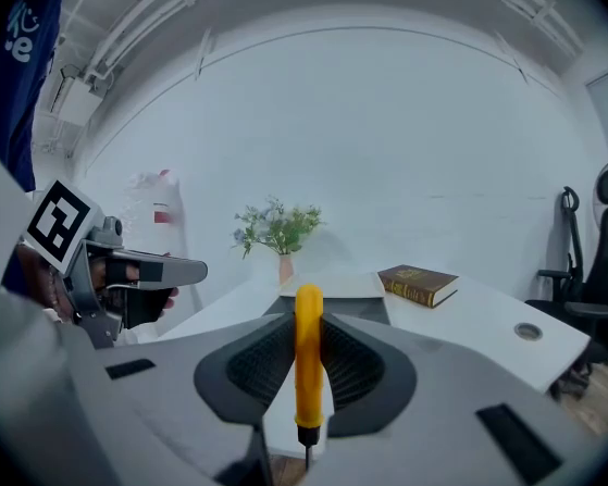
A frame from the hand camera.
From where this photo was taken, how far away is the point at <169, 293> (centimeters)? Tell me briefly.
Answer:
Close to 15.9 centimetres.
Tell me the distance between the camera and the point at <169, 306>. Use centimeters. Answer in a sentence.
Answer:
That's 16.1 centimetres.
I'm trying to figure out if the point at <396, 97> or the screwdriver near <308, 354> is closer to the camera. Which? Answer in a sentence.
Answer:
The nearer one is the screwdriver near <308, 354>.
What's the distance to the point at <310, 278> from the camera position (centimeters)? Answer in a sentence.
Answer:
It's roughly 47.2 centimetres from the lens.
